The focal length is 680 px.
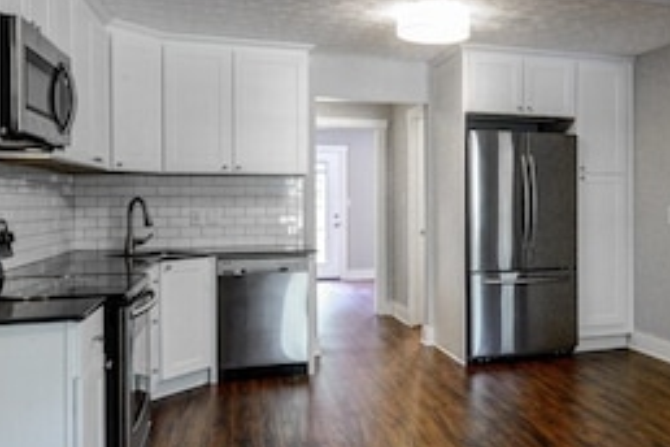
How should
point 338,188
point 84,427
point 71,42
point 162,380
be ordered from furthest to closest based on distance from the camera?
point 338,188
point 162,380
point 71,42
point 84,427

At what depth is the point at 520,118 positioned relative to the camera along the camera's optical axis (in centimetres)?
478

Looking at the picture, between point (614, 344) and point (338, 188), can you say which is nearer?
point (614, 344)

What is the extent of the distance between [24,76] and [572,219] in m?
3.58

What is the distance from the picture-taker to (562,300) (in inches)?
185

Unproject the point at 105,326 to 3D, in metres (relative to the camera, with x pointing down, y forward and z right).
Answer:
(0.35, 2.54, -0.74)

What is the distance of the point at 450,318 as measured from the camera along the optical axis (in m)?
4.93

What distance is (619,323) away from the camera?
16.1ft

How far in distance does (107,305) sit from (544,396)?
2512 millimetres

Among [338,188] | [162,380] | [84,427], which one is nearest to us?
[84,427]

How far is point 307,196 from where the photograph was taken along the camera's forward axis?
5.13 meters

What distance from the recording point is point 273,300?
457 cm

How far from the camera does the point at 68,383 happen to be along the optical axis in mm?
2178

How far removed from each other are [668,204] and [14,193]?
400 centimetres

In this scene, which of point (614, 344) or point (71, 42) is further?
point (614, 344)

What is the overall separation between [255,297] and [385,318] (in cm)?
238

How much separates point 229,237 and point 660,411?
10.3 feet

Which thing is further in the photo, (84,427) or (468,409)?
(468,409)

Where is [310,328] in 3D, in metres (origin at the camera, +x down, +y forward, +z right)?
(0.70, 4.66, -0.11)

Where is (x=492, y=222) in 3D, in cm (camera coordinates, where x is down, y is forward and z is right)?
(-1, 460, 113)

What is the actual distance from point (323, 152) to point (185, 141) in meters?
4.89

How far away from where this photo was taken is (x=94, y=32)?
3966 mm

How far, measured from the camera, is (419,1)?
3564mm
